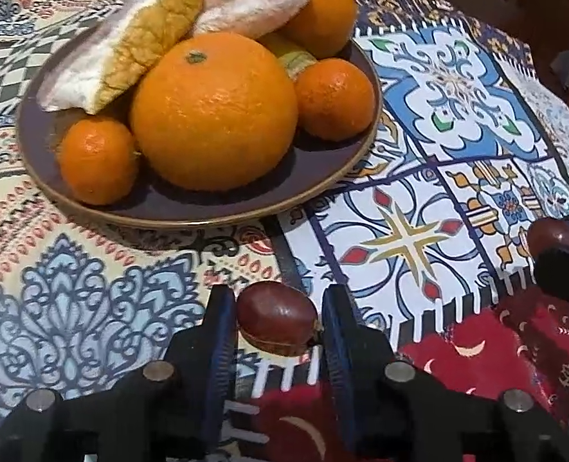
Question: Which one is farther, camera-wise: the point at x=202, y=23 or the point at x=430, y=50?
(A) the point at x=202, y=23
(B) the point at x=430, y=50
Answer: B

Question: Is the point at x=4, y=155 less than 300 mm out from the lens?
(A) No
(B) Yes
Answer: B

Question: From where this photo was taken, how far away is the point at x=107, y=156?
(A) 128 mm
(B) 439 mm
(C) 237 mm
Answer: A

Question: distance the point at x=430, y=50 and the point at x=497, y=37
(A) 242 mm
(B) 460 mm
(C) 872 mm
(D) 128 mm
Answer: D

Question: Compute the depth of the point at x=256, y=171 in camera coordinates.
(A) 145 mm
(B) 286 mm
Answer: A

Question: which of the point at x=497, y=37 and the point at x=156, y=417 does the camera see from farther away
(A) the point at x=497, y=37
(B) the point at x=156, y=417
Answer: A

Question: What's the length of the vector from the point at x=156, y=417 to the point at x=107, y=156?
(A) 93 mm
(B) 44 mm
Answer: A

